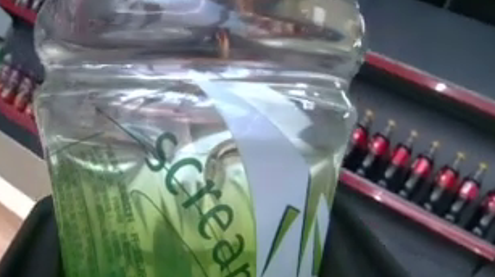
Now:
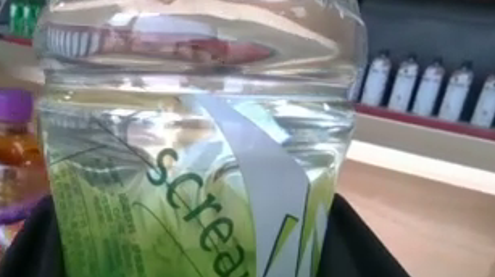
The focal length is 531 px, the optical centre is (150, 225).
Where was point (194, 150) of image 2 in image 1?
moved
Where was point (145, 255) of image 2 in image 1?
moved
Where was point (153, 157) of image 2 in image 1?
moved
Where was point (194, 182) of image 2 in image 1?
moved
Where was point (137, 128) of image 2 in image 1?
moved
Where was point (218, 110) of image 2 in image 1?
moved
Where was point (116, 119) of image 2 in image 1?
moved
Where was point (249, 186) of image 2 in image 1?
moved
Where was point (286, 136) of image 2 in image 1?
moved
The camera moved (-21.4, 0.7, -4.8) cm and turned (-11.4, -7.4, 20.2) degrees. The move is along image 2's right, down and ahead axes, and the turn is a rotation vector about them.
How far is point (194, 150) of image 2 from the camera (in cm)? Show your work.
Same point in image 1: it moved, so can't triangulate
Estimated depth ≈ 8.2 cm
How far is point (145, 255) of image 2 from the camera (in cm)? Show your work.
Same point in image 1: it moved, so can't triangulate
Estimated depth ≈ 8.8 cm
